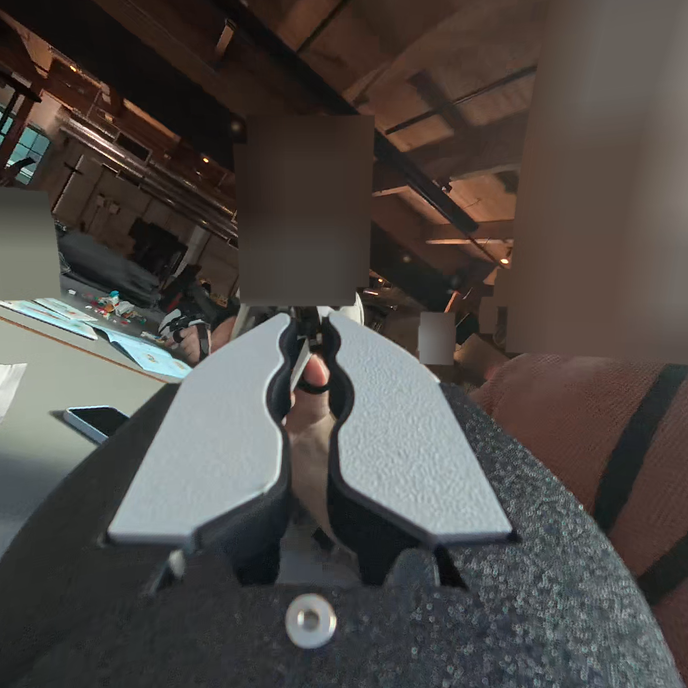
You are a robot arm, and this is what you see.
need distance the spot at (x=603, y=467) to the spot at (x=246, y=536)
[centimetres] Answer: 28.3 centimeters
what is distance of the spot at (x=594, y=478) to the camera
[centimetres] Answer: 27.7 centimeters
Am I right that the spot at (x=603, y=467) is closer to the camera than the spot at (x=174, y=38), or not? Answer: yes
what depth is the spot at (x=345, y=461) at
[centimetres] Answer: 7.6 centimeters
